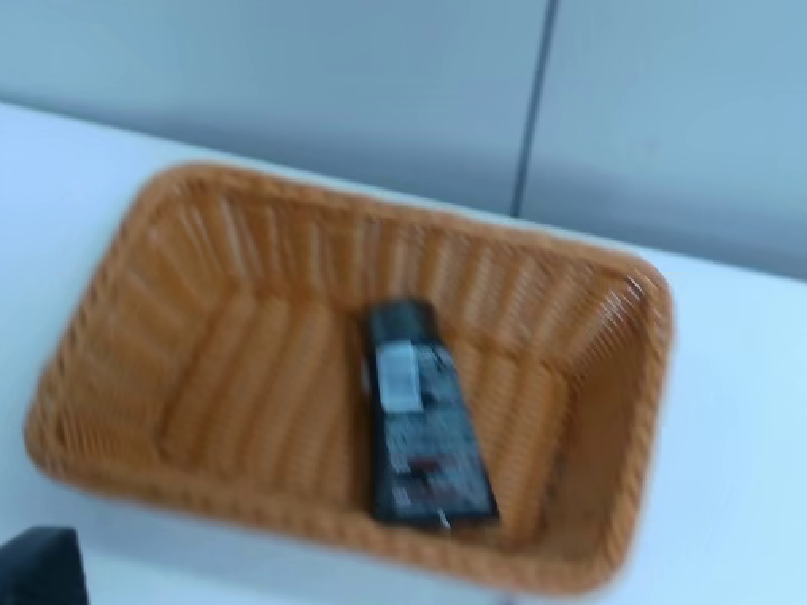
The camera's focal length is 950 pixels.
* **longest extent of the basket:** 29.7 cm.
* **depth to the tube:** 50.3 cm.
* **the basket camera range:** 51.4 cm.
